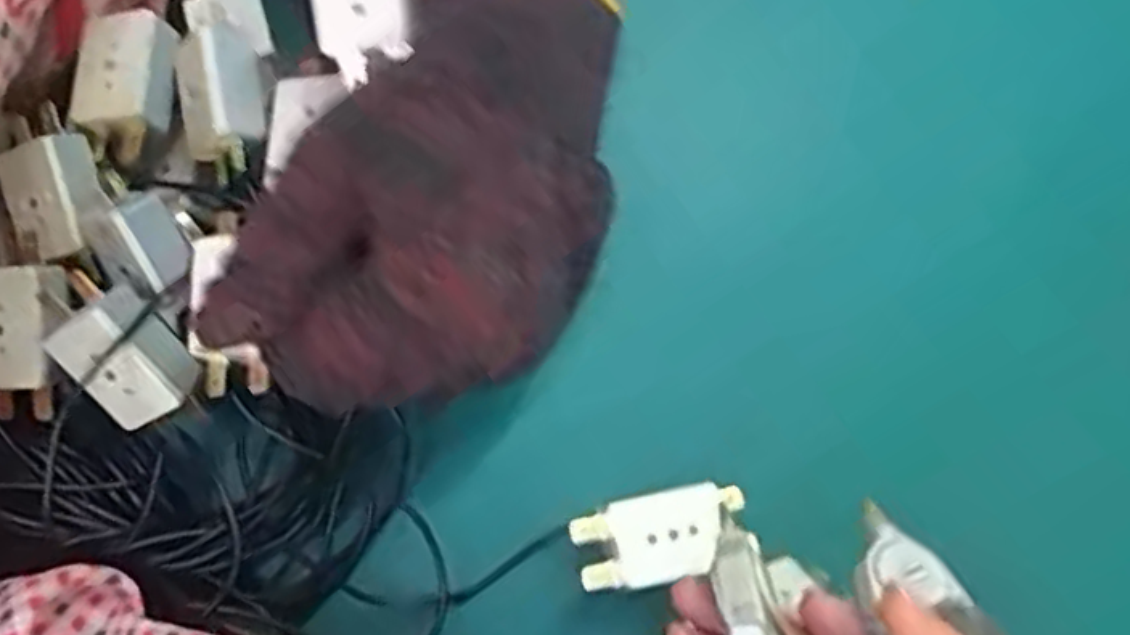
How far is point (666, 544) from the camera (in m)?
0.311
